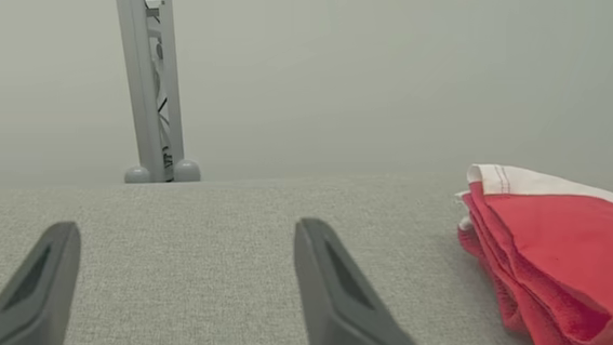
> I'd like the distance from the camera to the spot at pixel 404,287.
Roughly 35.0 centimetres.
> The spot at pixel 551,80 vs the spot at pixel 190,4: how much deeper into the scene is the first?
Roughly 11.9 centimetres.
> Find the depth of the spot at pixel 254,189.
Roughly 47.0 centimetres.
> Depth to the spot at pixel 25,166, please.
Roughly 73.9 centimetres.
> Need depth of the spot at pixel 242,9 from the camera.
Roughly 69.8 centimetres.
